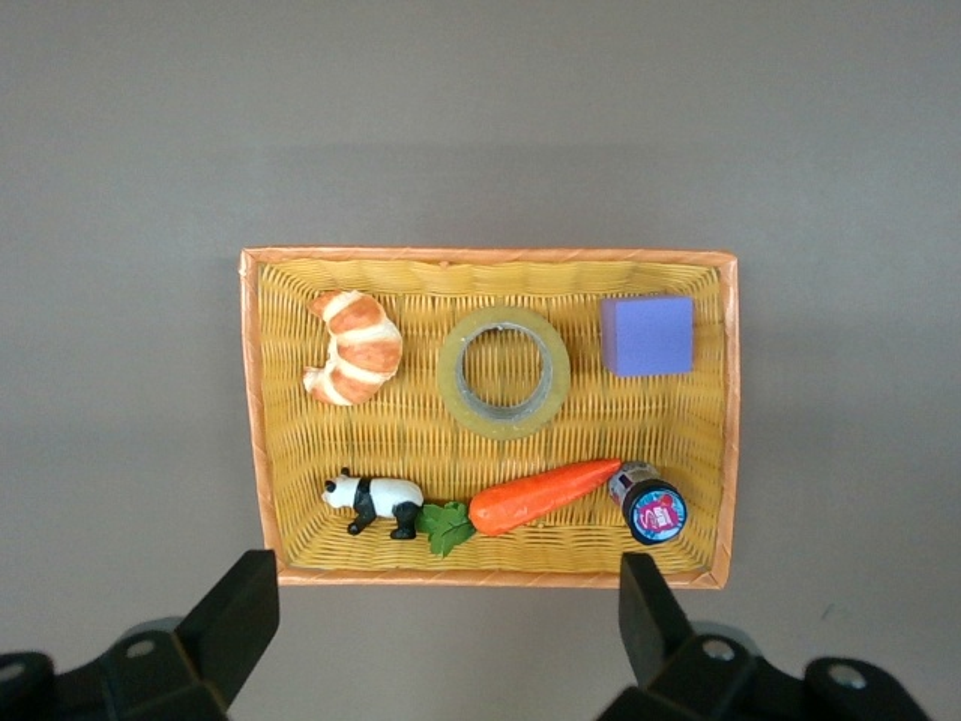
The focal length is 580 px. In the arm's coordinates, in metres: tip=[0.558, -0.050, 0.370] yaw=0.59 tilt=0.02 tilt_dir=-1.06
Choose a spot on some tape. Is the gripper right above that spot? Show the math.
Tape: pixel (496, 421)
Going straight down, the gripper lands at: (475, 391)
Error right in the image ≈ 0.018 m
Error up in the image ≈ -0.018 m
Image right, in the arm's axes = (cos(yaw), sin(yaw)) = (cos(0.59), sin(0.59)) = (0.831, 0.556)
Image up, in the arm's axes = (-sin(yaw), cos(yaw)) = (-0.556, 0.831)
Move = error right × image right + error up × image up = 0.018 × (0.831, 0.556) + (-0.018) × (-0.556, 0.831) = (0.025, -0.005) m
Goal = tip + move = (0.558, -0.050) + (0.025, -0.005) = (0.583, -0.055) m
Length of the move = √(0.025² + (-0.005)²) = 0.025 m
Lined up (within 0.02 m)? 0.025 ≥ 0.02, so no
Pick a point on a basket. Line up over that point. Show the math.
Basket: pixel (671, 421)
Going straight down, the gripper lands at: (475, 391)
Error right in the image ≈ 0.178 m
Error up in the image ≈ -0.030 m
Image right, in the arm's axes = (cos(yaw), sin(yaw)) = (cos(0.59), sin(0.59)) = (0.831, 0.556)
Image up, in the arm's axes = (-sin(yaw), cos(yaw)) = (-0.556, 0.831)
Move = error right × image right + error up × image up = 0.178 × (0.831, 0.556) + (-0.030) × (-0.556, 0.831) = (0.165, 0.074) m
Goal = tip + move = (0.558, -0.050) + (0.165, 0.074) = (0.723, 0.024) m
Length of the move = √(0.165² + 0.074²) = 0.181 m
Lined up already (within 0.02 m)? 0.181 ≥ 0.02, so no
